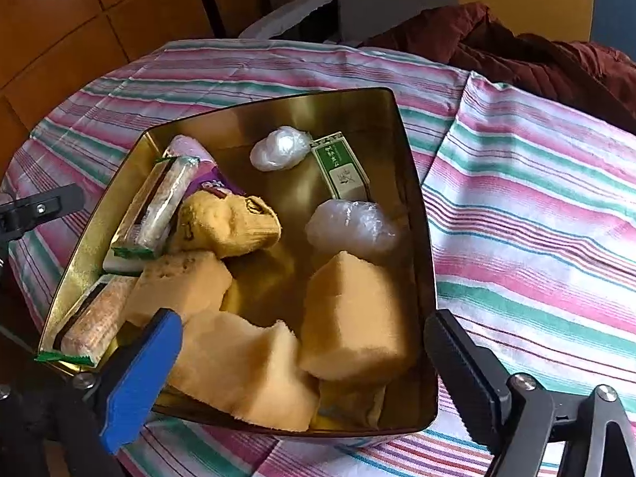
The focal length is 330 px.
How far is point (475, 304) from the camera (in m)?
0.196
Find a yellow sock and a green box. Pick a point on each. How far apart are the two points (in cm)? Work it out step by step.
Yellow sock: at (229, 225), depth: about 23.2 cm
Green box: at (340, 168), depth: about 25.7 cm
Difference in the image plane: about 9.2 cm
Depth difference = 25.7 - 23.2 = 2.5 cm
Total distance = sqrt(difference in the image plane^2 + depth difference^2) = sqrt(9.2^2 + 2.5^2) = 9.5 cm
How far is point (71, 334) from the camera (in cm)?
18.4
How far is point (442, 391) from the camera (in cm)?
16.6
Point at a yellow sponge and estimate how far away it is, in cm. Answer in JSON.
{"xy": [353, 321], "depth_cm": 15.1}
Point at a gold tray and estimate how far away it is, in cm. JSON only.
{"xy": [331, 117], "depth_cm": 31.3}
